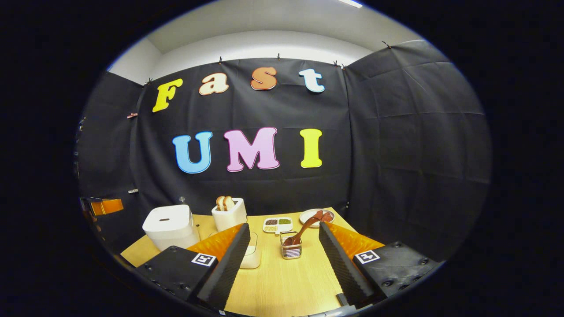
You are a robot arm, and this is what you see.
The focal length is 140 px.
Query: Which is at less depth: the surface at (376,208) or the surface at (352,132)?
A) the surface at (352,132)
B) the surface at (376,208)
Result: B
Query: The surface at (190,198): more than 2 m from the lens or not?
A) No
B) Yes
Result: A
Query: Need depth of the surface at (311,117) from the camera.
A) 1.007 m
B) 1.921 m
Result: A
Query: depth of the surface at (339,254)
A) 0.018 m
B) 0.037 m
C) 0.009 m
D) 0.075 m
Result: D
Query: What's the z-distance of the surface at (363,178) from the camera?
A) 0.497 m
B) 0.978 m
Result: B
